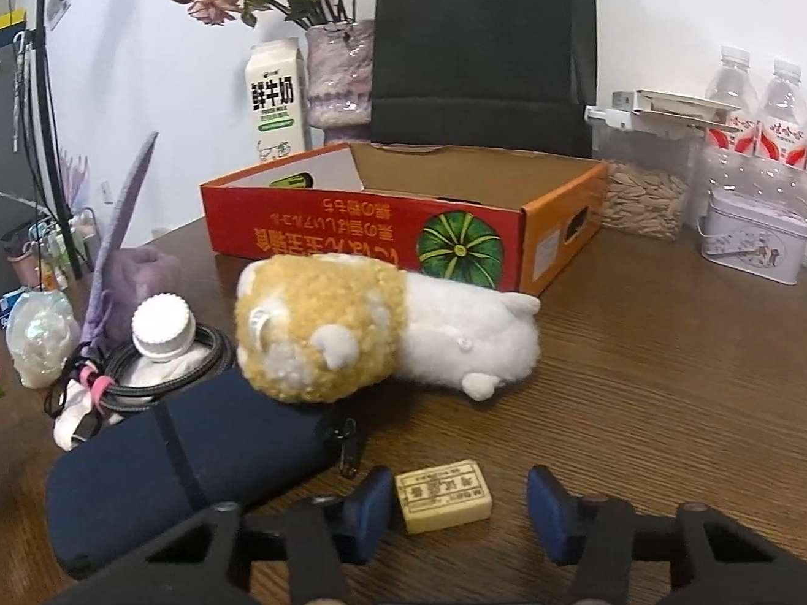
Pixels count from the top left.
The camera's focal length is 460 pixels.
Hey, which is nearer the camera, the orange cardboard box at (501,220) or the plush toy at (324,325)?
the plush toy

Could you tell me the width of the small cream eraser at (440,497)? Report lengths in m.
0.031 meters

Depth estimate for the small cream eraser at (440,497), please. Report lengths in m.
0.154 meters

